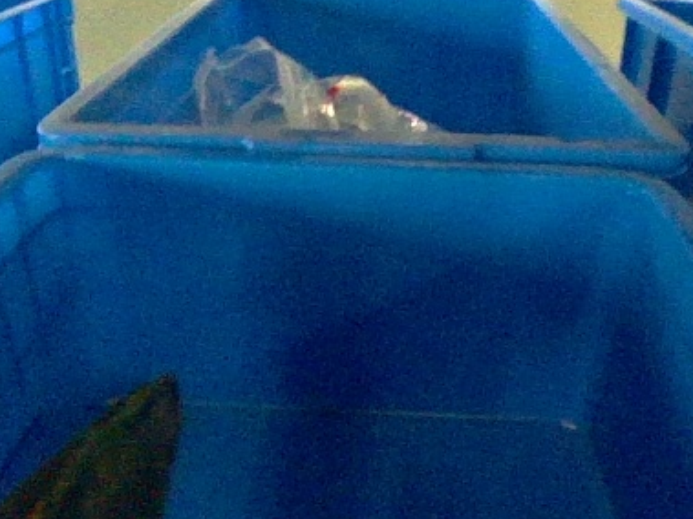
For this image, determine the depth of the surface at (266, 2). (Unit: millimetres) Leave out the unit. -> 797
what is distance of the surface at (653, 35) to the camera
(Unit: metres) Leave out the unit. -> 0.683
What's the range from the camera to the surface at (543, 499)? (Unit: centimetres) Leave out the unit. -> 37.7
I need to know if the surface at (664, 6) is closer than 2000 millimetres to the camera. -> Yep
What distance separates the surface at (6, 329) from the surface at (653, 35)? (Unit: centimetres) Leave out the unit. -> 61.1
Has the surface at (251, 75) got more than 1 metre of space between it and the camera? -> Nope
